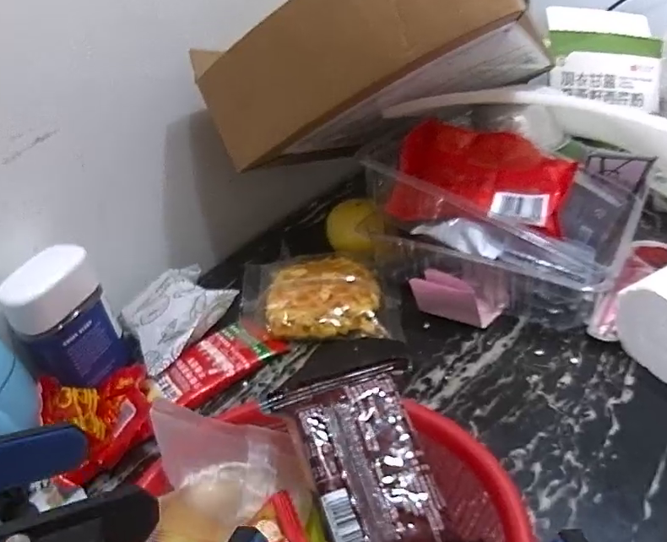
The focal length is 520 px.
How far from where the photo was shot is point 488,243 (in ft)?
1.19

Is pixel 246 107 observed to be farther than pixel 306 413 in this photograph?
Yes

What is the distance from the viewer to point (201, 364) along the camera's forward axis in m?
0.35

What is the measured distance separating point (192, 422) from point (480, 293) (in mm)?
218

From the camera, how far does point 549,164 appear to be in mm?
370

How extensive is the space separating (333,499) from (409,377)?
0.496 ft

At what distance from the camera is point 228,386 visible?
1.128ft

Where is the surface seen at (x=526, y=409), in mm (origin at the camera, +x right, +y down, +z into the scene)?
(115, 81, 286)

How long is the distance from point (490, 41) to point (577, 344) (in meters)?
0.22

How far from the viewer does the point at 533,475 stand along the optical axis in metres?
0.25

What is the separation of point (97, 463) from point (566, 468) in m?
0.28

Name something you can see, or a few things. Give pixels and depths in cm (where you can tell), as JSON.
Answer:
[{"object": "red mesh basket", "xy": [505, 499]}, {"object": "brown chocolate packet", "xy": [382, 482], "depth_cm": 18.6}]

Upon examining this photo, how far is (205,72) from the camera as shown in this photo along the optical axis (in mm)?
374

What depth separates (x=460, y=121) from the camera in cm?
43.4

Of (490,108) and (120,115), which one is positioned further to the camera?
(490,108)

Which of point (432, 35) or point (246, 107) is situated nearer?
point (432, 35)

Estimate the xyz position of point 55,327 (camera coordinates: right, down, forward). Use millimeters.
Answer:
(-190, 28, 318)

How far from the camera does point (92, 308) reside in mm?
341
